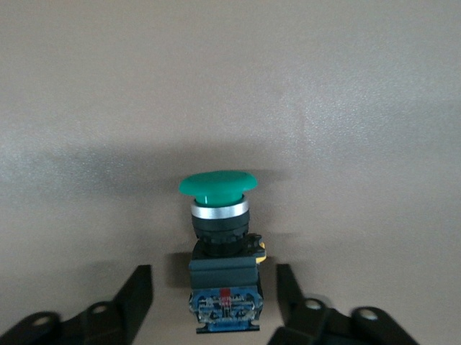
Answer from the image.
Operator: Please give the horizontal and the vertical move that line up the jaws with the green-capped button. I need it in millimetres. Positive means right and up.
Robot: +5, +56
